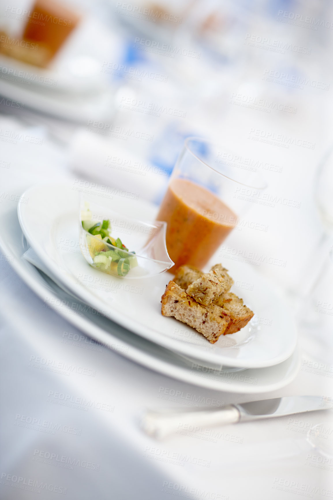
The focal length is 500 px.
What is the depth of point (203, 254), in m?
0.452
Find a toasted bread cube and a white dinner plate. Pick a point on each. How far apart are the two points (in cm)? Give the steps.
Toasted bread cube: at (194, 312), depth ≈ 33.7 cm
White dinner plate: at (146, 293), depth ≈ 36.4 cm
Offset across the image ≈ 3.5 cm
Depth offset = 36.4 - 33.7 = 2.7 cm
Straight-line distance = sqrt(offset across the image^2 + depth offset^2) = sqrt(3.5^2 + 2.7^2) = 4.4 cm
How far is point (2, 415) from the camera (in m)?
0.274
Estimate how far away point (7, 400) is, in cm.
27.7
